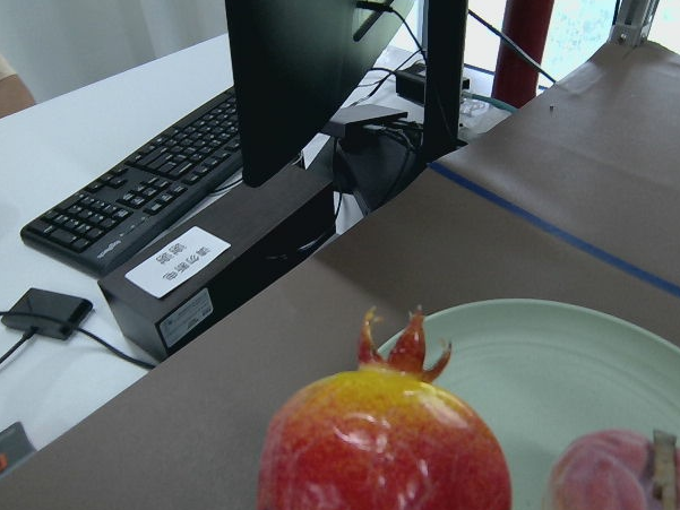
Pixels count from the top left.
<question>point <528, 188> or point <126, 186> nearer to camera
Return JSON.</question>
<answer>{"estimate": "point <528, 188>"}</answer>
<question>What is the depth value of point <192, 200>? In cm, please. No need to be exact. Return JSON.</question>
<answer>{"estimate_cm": 62}</answer>
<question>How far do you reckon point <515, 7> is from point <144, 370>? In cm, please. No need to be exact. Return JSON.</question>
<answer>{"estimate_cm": 61}</answer>
